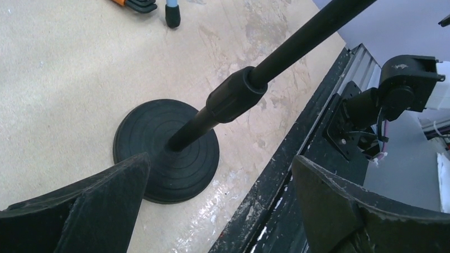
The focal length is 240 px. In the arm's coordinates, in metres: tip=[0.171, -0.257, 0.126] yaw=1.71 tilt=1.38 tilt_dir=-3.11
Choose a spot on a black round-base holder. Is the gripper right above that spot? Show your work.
Black round-base holder: at (182, 169)
Spot straight below the gripper: (168, 191)
Error right in the picture ≈ 0.009 m
Error up in the picture ≈ 0.022 m
Picture right, in the arm's axes = (cos(yaw), sin(yaw)) = (cos(1.71), sin(1.71)) = (-0.139, 0.990)
Picture up, in the arm's axes = (-sin(yaw), cos(yaw)) = (-0.990, -0.139)
Move = error right × picture right + error up × picture up = 0.009 × (-0.139, 0.990) + 0.022 × (-0.990, -0.139) = (-0.023, 0.006) m
New position = tip + move = (0.171, -0.257) + (-0.023, 0.006) = (0.148, -0.251) m
Length of the move = √((-0.023)² + 0.006²) = 0.024 m
Lined up (within 0.02 m)? 0.024 ≥ 0.02, so no
